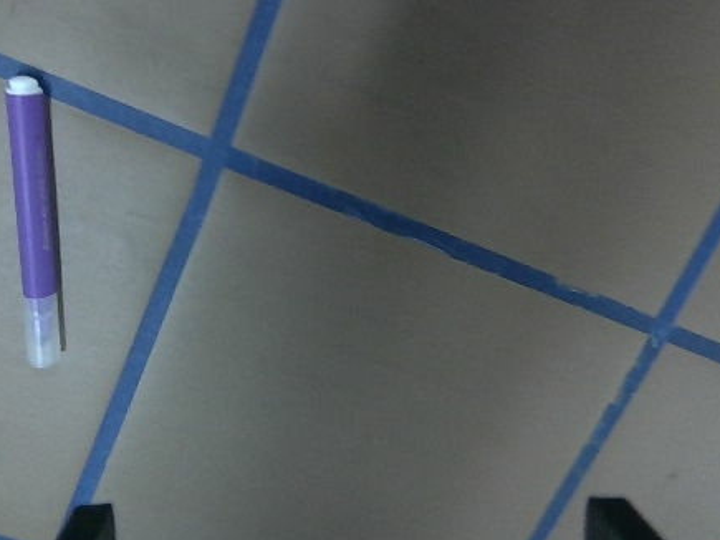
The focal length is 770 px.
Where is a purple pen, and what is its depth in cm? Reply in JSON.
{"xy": [25, 98], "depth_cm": 33.0}
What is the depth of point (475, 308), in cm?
38.2
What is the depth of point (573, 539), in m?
0.433
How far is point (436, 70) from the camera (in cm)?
34.3
